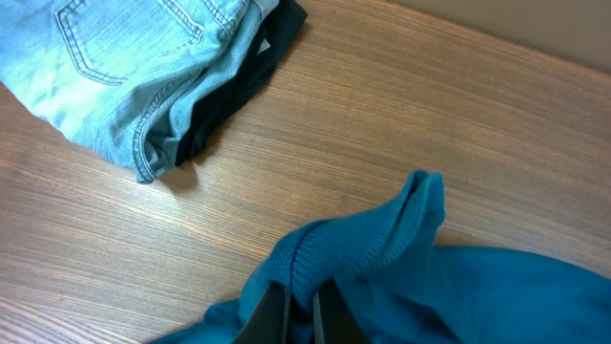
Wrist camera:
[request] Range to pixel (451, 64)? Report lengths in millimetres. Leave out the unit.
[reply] 421
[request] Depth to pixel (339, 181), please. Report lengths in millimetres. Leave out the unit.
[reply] 380
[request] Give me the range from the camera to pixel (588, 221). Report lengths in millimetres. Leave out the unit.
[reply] 393
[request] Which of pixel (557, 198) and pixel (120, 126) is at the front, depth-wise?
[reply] pixel (120, 126)
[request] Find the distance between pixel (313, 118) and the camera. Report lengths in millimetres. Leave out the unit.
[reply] 393
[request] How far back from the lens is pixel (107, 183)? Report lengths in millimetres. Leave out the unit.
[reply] 359
